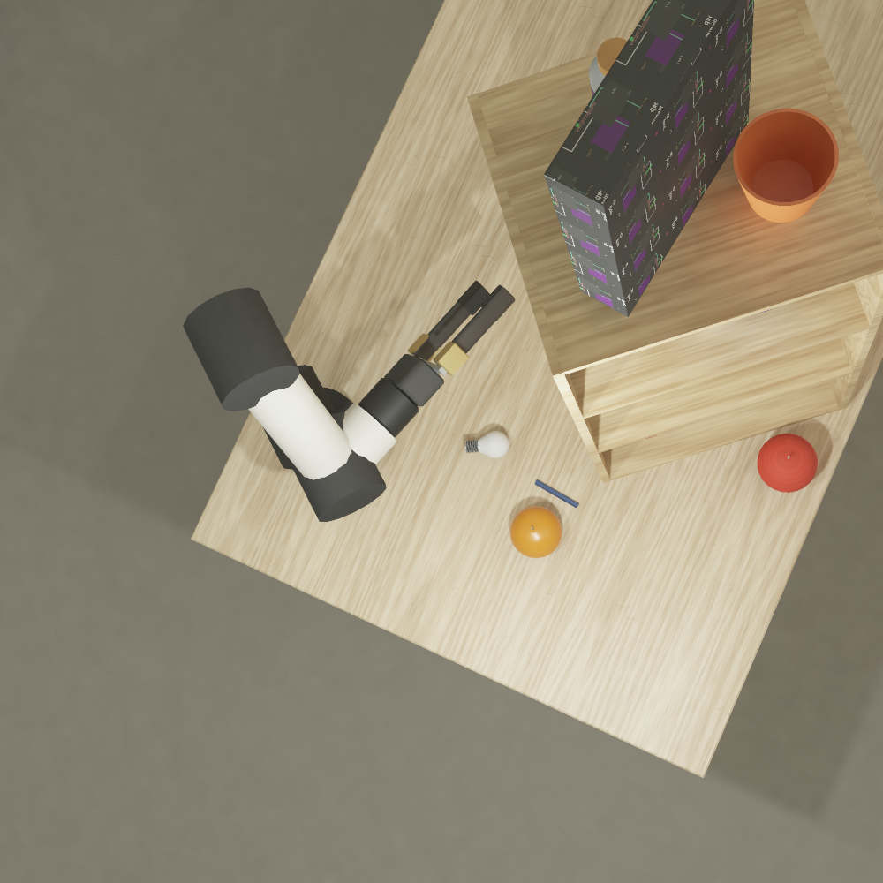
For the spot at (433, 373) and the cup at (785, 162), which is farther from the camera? the spot at (433, 373)
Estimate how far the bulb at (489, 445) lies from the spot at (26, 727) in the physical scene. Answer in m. 1.37 m
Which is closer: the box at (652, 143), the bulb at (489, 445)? the box
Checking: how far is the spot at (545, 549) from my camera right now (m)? 1.77 m
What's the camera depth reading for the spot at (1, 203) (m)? 2.99 m
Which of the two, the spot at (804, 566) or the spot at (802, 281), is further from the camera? the spot at (804, 566)
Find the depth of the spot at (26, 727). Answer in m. 2.77 m
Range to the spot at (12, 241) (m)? 2.97 m
